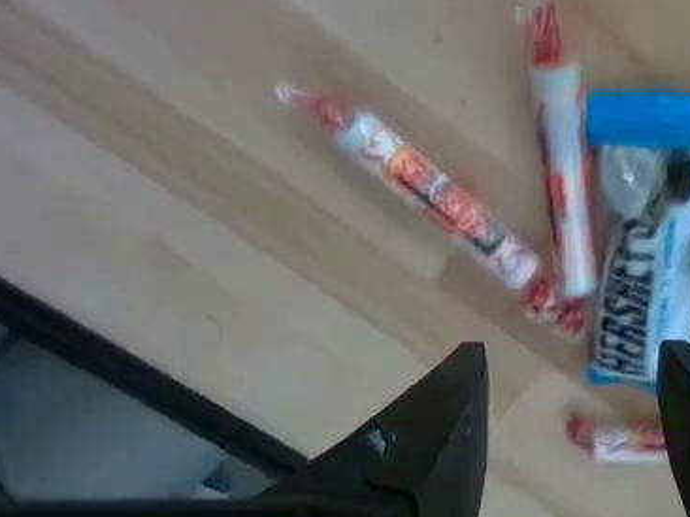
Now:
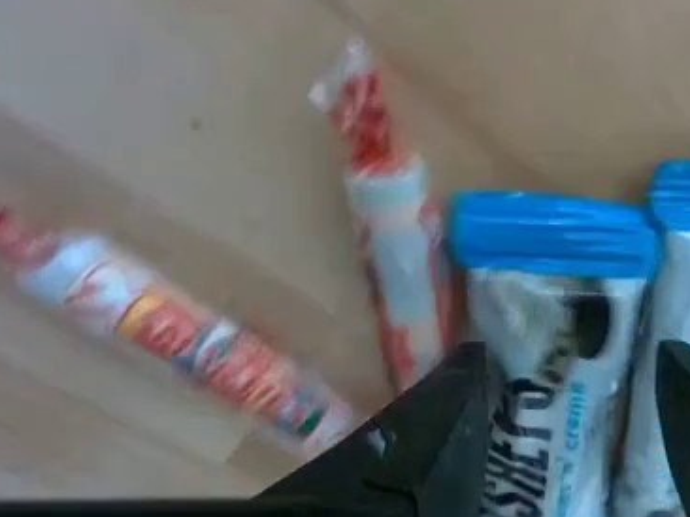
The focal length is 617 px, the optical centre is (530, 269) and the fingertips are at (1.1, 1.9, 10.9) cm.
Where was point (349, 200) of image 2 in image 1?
[531, 85]
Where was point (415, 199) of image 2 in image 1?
[574, 85]
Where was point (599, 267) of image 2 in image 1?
[687, 141]
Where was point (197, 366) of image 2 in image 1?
[431, 196]
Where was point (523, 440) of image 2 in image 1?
[634, 263]
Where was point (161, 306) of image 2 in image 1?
[410, 157]
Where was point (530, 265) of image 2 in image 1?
[639, 141]
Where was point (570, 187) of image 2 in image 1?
[675, 79]
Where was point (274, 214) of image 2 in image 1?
[480, 97]
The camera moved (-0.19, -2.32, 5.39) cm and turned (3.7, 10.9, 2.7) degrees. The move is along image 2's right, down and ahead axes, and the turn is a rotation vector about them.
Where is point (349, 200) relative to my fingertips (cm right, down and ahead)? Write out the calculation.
Match in image 1: (531, 85)
Lens distortion: small
With the camera's turn undone = (531, 85) rotated by (-3.7, -10.9, -2.7) degrees = (405, 128)
Shift in y = 128 - 200 = -72 px
Pixels from centre = 128 - 269 = -141 px
Depth = (focal length * move down - pixels from centre * move ahead) / shift = (617 * (-2.32) - (-141) * 5.39) / (-72) = (-1431.44 - (-759.99)) / (-72) = -671.45 / (-72) = 9.3 cm
Right of the camera = (x - centre x) * depth / focal length = (349 - 530) * 9.3 / 617 = -2.7 cm
Down from the camera = (y - centre y) * depth / focal length = (200 - 269) * 9.3 / 617 = -1.0 cm
From the fingertips = (right, down, depth) - fingertips = (-2.7, -1.0, 9.3) - (1.1, 1.9, 10.9) = (-3.8, -2.9, -1.6) cm
Would closing now pinch that exact spot? no
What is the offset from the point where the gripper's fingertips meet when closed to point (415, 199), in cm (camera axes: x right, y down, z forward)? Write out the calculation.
Match in image 1: (574, 85)
Lens distortion: small
With the camera's turn undone = (574, 85) rotated by (-3.7, -10.9, -2.7) degrees = (449, 128)
Shift in y = 128 - 199 = -71 px
Pixels from centre = 128 - 269 = -141 px
Depth = (focal length * move down - pixels from centre * move ahead) / shift = (617 * (-2.32) - (-141) * 5.39) / (-71) = (-1431.44 - (-759.99)) / (-71) = -671.45 / (-71) = 9.5 cm
Right of the camera = (x - centre x) * depth / focal length = (415 - 530) * 9.5 / 617 = -1.8 cm
Down from the camera = (y - centre y) * depth / focal length = (199 - 269) * 9.5 / 617 = -1.1 cm
From the fingertips = (right, down, depth) - fingertips = (-1.8, -1.1, 9.5) - (1.1, 1.9, 10.9) = (-2.9, -3.0, -1.4) cm
Would closing now pinch that exact spot? no
